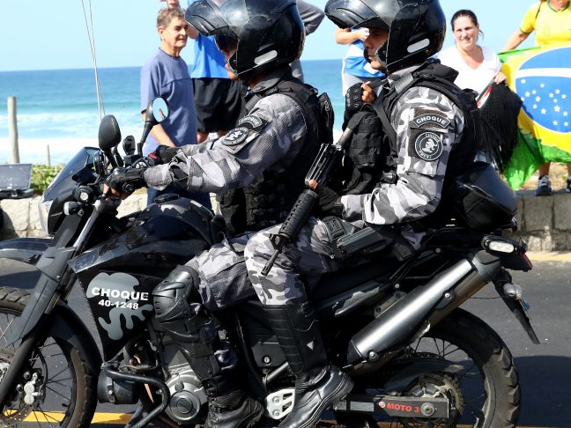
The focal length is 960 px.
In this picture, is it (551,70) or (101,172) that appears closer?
(101,172)

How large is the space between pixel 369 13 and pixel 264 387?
5.11 ft

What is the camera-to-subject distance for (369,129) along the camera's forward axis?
3.73 meters

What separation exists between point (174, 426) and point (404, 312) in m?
1.04

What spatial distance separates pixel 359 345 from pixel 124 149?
121 cm

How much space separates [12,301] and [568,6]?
223 inches

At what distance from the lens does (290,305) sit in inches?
145

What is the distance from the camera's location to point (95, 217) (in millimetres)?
3802

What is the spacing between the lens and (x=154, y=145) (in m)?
7.58

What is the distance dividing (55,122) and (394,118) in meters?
46.4

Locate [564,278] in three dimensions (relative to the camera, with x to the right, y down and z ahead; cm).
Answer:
(201, 47, 696)

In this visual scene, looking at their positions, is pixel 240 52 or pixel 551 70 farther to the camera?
pixel 551 70

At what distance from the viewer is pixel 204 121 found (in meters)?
8.14

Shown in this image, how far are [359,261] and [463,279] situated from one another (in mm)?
406

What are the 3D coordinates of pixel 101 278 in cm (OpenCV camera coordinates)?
(-72, 25, 375)

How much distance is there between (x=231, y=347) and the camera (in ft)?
12.5

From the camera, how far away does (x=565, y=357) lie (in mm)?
5361

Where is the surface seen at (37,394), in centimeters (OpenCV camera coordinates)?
(-104, 76, 401)

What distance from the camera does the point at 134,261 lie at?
3.77 meters

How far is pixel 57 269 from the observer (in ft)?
12.7
